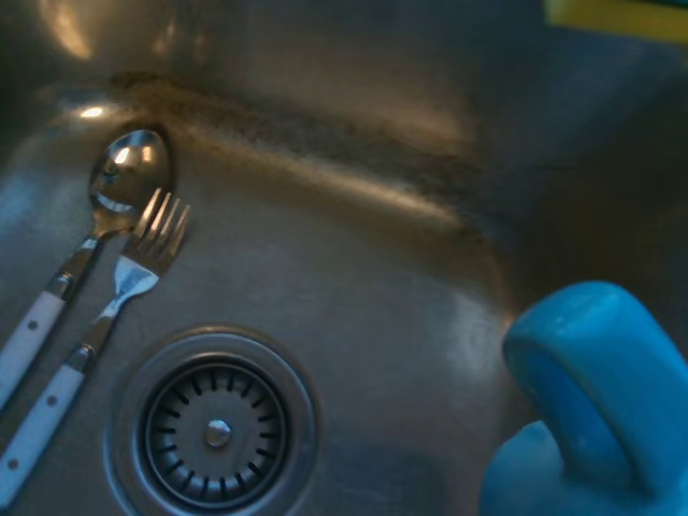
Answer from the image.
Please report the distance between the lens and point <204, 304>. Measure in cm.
The camera is 39.8 cm from point <204, 304>.
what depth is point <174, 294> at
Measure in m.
Estimated at 0.397 m.
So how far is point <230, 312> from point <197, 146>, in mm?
Straight line: 113 mm.
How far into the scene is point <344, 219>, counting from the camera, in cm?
It's 42.6 cm away.
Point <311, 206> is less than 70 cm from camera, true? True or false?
true
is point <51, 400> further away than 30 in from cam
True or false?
false
